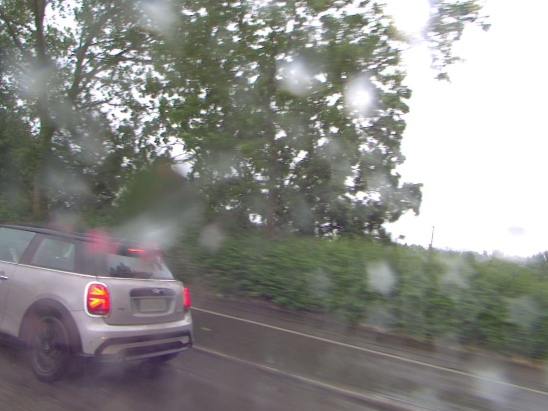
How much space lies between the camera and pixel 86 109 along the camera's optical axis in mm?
17298

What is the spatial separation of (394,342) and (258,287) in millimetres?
3304

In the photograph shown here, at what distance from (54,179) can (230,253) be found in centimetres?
886

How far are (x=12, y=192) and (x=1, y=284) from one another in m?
19.5

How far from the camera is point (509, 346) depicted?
8.18 meters

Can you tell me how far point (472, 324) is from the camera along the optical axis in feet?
29.3

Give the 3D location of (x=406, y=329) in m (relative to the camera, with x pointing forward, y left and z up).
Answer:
(9.13, -2.60, -2.35)

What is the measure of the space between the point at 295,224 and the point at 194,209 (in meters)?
5.85

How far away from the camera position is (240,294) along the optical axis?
36.1 ft

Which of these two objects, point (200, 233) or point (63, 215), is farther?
point (63, 215)

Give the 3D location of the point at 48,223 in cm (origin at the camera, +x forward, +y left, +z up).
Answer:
(1618, 787, -62)

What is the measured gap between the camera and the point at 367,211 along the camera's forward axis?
68.8 ft

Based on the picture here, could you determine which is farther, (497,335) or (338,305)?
(338,305)

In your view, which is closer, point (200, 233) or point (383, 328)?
point (383, 328)

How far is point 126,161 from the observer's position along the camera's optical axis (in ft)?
62.0

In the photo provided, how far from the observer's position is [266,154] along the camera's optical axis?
11869 mm

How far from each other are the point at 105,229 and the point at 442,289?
9967mm

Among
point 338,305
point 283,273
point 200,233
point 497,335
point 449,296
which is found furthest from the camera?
point 200,233

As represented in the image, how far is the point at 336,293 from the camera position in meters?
9.66

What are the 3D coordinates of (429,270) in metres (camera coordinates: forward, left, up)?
(9.71, -3.23, -1.32)

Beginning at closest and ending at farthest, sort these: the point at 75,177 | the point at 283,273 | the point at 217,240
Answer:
the point at 283,273 < the point at 217,240 < the point at 75,177

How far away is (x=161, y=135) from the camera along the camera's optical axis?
89.1 ft

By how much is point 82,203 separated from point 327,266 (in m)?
9.69
